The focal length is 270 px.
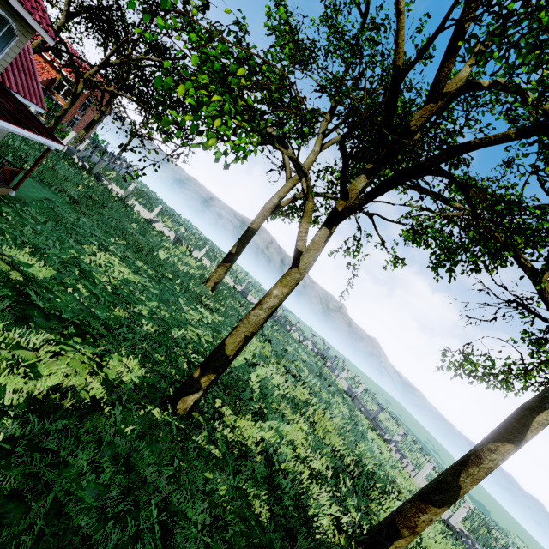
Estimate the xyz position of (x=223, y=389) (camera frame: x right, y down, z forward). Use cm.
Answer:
(-222, 498, 1193)

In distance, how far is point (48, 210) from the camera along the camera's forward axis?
1354 centimetres

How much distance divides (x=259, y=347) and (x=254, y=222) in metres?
10.3

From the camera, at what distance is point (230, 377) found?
1311cm

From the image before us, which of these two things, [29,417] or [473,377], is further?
[473,377]

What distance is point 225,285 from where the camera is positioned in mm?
29281

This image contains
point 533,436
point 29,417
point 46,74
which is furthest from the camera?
point 46,74

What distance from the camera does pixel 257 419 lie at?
11.9m

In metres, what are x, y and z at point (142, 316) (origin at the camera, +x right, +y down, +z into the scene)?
(-5.72, 1.84, 11.91)

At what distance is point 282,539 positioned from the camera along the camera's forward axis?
7.44 meters

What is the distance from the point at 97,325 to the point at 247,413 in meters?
6.88

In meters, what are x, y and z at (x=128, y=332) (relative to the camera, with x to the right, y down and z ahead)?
(-5.39, 2.14, 10.12)

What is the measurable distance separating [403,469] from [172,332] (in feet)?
74.0

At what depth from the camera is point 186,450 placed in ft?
24.9

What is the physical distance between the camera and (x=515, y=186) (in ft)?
39.9

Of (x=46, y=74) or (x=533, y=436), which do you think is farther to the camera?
(x=46, y=74)

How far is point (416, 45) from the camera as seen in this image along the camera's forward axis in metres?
16.8

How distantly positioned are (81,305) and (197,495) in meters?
6.99

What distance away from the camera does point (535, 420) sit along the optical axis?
845 cm

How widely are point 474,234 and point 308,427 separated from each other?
40.2 ft

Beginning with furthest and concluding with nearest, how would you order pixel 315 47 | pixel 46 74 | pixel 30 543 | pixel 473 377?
pixel 46 74
pixel 315 47
pixel 473 377
pixel 30 543

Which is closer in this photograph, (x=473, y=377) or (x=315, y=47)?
(x=473, y=377)

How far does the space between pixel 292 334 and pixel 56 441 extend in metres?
32.8
